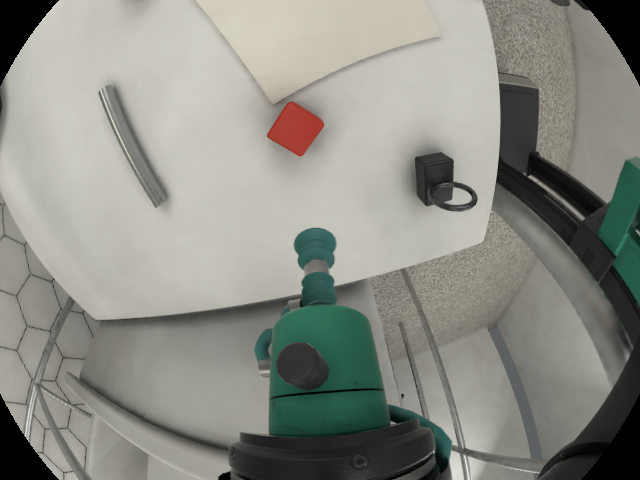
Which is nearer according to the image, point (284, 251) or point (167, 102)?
point (167, 102)

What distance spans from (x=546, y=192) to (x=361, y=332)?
935mm

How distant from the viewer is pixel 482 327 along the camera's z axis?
8.603ft

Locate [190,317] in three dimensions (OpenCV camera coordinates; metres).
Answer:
(-0.458, 0.274, 0.626)

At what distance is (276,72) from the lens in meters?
0.139

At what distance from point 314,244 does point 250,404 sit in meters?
0.478

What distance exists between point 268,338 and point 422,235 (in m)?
0.247

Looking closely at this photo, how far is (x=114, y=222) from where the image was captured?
0.702 feet

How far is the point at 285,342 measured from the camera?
0.063 m

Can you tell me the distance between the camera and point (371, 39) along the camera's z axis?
4.77 inches

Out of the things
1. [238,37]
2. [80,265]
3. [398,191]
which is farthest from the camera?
[80,265]

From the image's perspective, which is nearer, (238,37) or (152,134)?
(238,37)

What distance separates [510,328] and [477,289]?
160.7 centimetres

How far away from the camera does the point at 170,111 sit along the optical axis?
0.146m

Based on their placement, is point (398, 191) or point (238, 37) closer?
point (238, 37)

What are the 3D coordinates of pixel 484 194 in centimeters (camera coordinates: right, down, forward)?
(22.4, -6.2, 22.7)

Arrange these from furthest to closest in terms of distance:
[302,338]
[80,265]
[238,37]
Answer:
[80,265]
[238,37]
[302,338]

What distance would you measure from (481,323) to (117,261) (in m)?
3.903

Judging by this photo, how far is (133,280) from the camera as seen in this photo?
29.3cm

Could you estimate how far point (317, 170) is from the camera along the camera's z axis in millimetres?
204

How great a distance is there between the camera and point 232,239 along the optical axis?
0.250m

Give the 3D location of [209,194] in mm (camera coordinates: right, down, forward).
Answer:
(-121, -50, 209)

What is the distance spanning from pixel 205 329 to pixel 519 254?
2646 millimetres
